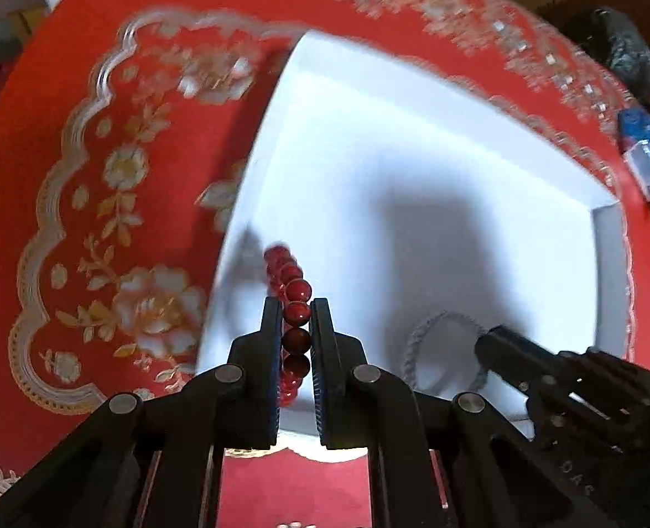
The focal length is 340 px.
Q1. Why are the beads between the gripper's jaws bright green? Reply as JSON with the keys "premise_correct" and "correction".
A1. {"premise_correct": false, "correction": "The beads between the jaws are dark red, not green."}

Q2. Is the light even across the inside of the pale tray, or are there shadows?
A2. There are soft, dark shadows falling across the inside of the tray.

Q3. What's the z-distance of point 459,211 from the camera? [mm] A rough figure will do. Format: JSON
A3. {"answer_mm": 214}

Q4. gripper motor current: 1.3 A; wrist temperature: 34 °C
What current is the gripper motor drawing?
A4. 1.3 A

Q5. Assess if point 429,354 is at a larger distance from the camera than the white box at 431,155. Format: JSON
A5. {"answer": false}

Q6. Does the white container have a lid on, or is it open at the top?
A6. It is open at the top, with its inside in view.

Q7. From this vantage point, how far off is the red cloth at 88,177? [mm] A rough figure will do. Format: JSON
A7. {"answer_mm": 151}

